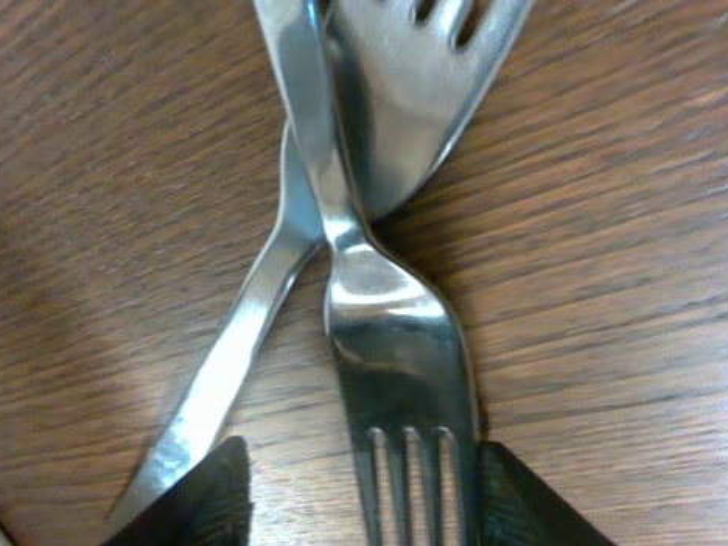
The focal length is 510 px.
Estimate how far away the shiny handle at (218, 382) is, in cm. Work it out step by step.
True size ≈ 1.0 cm
Edge pixels: (197, 371), (236, 393)
Size in the image = √((236 − 197)² + (393 − 371)²) = 45 px
Depth = focal length × true size / size in the image = 510 × 1.0 / 45 = 11.3 cm
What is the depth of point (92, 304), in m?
0.116
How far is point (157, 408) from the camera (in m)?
0.122
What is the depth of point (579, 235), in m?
0.079
